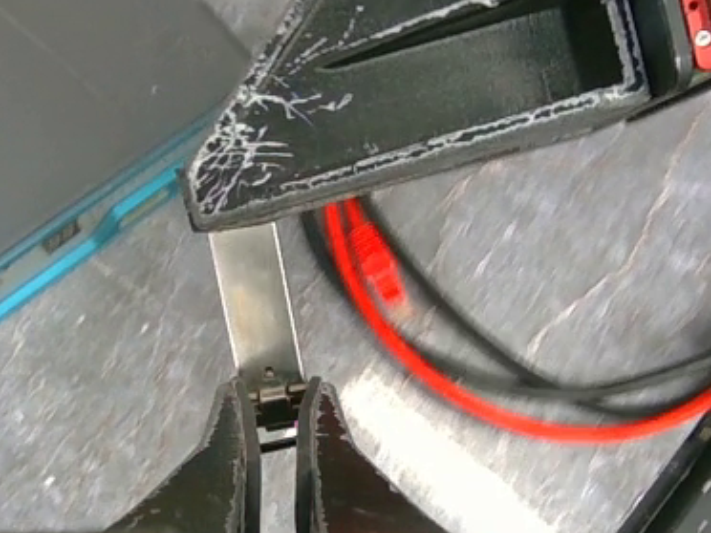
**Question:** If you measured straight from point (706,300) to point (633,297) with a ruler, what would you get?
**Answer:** 3.3 cm

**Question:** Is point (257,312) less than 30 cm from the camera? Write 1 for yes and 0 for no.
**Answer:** 1

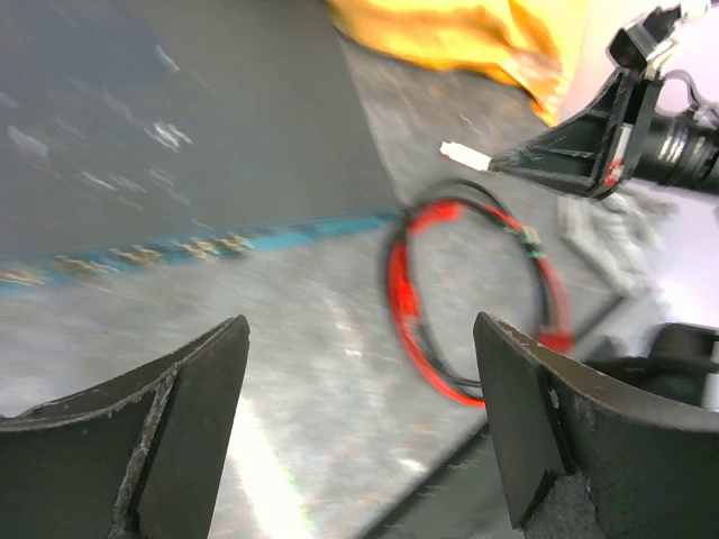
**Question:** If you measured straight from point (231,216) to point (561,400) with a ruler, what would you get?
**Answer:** 26.6 cm

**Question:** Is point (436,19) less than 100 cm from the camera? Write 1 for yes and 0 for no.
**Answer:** 1

